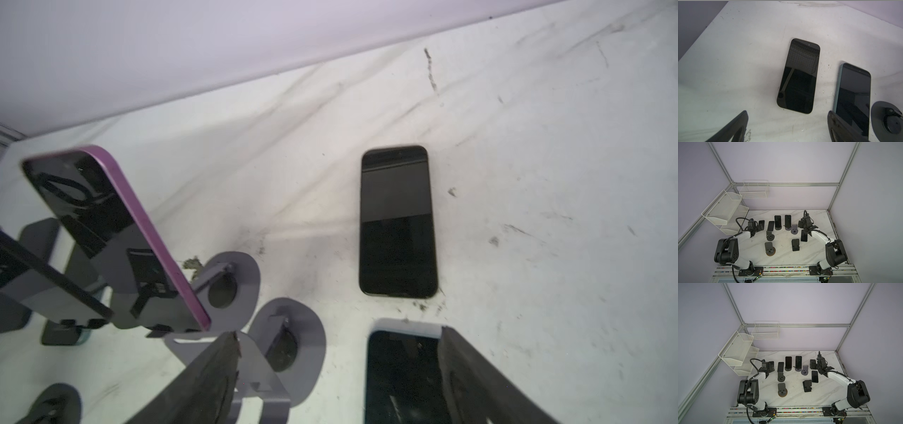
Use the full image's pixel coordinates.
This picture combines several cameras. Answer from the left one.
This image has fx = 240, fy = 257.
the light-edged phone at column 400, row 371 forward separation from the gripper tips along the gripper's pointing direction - 6 cm
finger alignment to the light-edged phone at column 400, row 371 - Right: 6 cm, down: 12 cm
